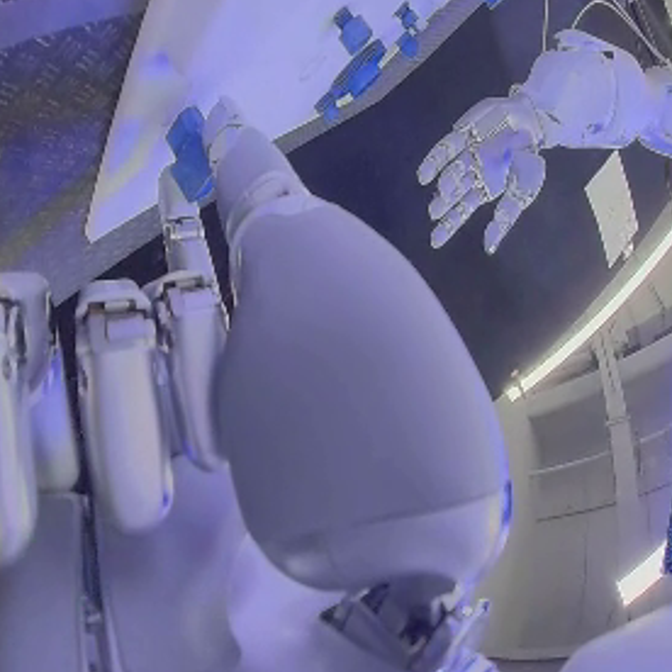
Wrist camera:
Question: quick q: the spot at pixel (154, 132) farther from cam than the spot at pixel (130, 222)?
A. Yes
B. No
Answer: B

Question: Now determine: the spot at pixel (332, 93) or the spot at pixel (105, 157), which is farther from the camera?
A. the spot at pixel (105, 157)
B. the spot at pixel (332, 93)
Answer: B

Question: Work out how far the spot at pixel (551, 266) is from the camera's viewpoint.
A. 112 cm
B. 206 cm
C. 380 cm
Answer: A

Question: From the camera, how far is the spot at pixel (200, 15)?
A. 6 cm
B. 9 cm
Answer: A

Question: Using depth, how far is the spot at pixel (130, 222) from the spot at pixel (20, 232)?
A. 9 cm
B. 18 cm
Answer: A

Question: Where along the depth axis is the spot at pixel (20, 232), counting from the camera?
A. 9 cm
B. 32 cm
C. 17 cm
D. 5 cm
Answer: A

